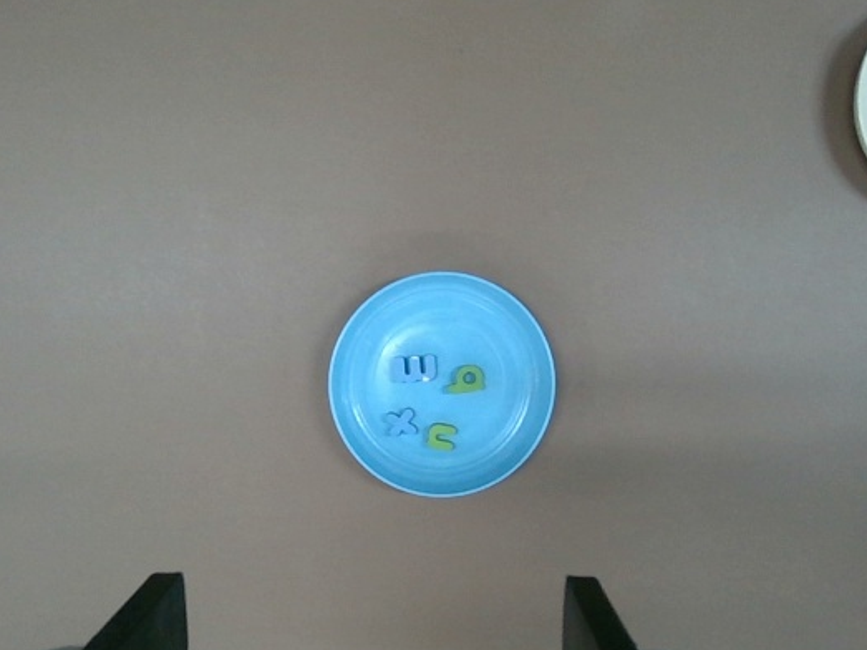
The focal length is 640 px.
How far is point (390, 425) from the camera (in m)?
0.586
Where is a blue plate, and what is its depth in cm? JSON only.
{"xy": [440, 375], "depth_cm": 58.6}
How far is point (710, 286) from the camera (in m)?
0.595
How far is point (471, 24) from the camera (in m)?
0.569
